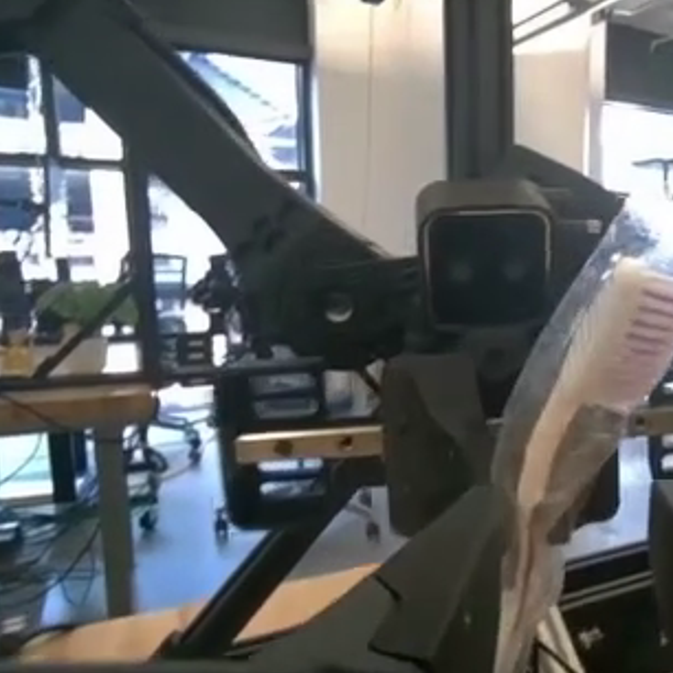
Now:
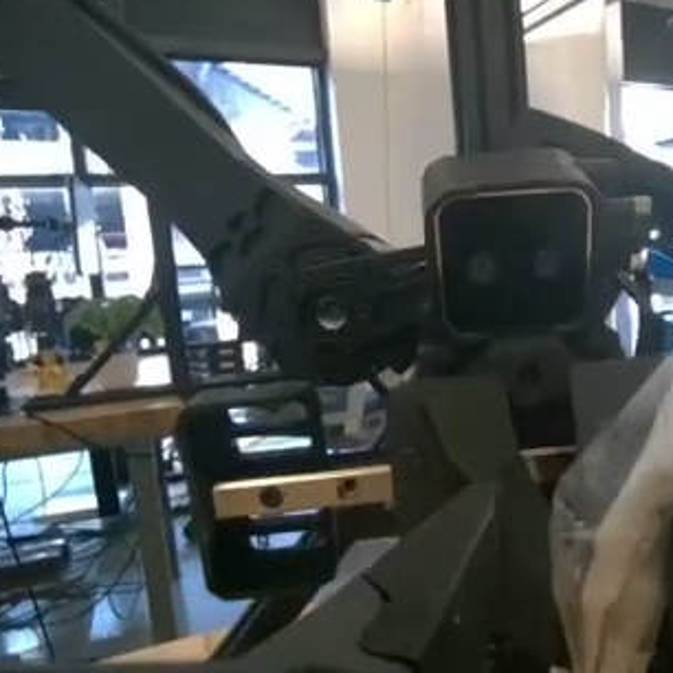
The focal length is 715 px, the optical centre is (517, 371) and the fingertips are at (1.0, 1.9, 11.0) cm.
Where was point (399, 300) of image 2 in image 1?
[399, 298]
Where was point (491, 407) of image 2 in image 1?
[464, 378]
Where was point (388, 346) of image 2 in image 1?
[385, 336]
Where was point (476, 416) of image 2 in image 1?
[451, 385]
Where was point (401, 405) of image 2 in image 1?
[392, 378]
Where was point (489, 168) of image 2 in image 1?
[471, 192]
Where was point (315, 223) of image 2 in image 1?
[330, 230]
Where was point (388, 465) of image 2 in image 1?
[380, 425]
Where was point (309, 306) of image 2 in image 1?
[319, 300]
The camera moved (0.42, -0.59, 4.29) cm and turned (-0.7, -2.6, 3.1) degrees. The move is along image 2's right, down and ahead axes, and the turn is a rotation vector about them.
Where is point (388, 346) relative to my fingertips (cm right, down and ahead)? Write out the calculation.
In image 1: (385, 336)
Lens distortion: small
With the camera's turn undone = (385, 336) rotated by (0.7, 2.6, -3.1) degrees = (416, 334)
Disparity in x = 416 - 388 = 28 px
Pixels from centre = 416 - 517 = -101 px
Depth = (focal length * move right - pixels from centre * move ahead) / disparity = (715 * 0.42 - (-101) * 4.29) / 28 = (300.3 - (-433.29)) / 28 = 733.59 / 28 = 26.2 cm
Right of the camera = (x - centre x) * depth / focal length = (388 - 517) * 26.2 / 715 = -4.7 cm
Down from the camera = (y - centre y) * depth / focal length = (346 - 371) * 26.2 / 715 = -0.9 cm
Offset = (right, down, depth) - fingertips = (-4.7, -0.9, 26.2) - (1.0, 1.9, 11.0) = (-5.7, -2.8, 15.2) cm
If I closed now, would that point be between the fingertips? no
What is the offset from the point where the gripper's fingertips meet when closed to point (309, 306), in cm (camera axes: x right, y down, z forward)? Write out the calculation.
In image 1: (319, 300)
Lens distortion: small
With the camera's turn undone = (319, 300) rotated by (0.7, 2.6, -3.1) degrees = (350, 302)
Disparity in x = 350 - 309 = 41 px
Pixels from centre = 350 - 517 = -167 px
Depth = (focal length * move right - pixels from centre * move ahead) / disparity = (715 * 0.42 - (-167) * 4.29) / 41 = (300.3 - (-716.43)) / 41 = 1016.73 / 41 = 24.8 cm
Right of the camera = (x - centre x) * depth / focal length = (309 - 517) * 24.8 / 715 = -7.2 cm
Down from the camera = (y - centre y) * depth / focal length = (306 - 371) * 24.8 / 715 = -2.3 cm
Offset = (right, down, depth) - fingertips = (-7.2, -2.3, 24.8) - (1.0, 1.9, 11.0) = (-8.2, -4.2, 13.8) cm
If I closed now, would that point be between the fingertips? no
